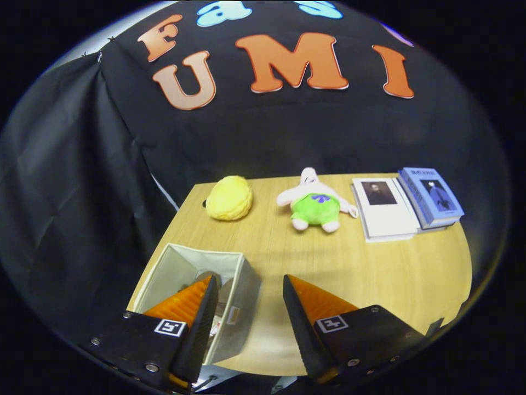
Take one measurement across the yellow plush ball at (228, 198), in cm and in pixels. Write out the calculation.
Real span ≈ 14.9 cm
Edge pixels: (211, 190), (250, 209)
Span in pixels = √((250 − 211)² + (209 − 190)²) = 43 px
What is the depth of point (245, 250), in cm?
51.0
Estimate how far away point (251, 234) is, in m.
0.553
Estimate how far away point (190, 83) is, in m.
0.556
